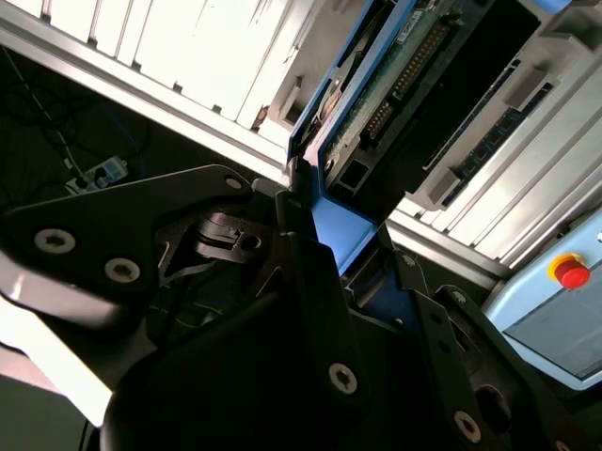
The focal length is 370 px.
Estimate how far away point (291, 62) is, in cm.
32.8
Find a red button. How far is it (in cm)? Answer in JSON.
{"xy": [571, 272], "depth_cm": 37.7}
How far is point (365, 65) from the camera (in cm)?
14.7
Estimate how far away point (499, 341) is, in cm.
10.5
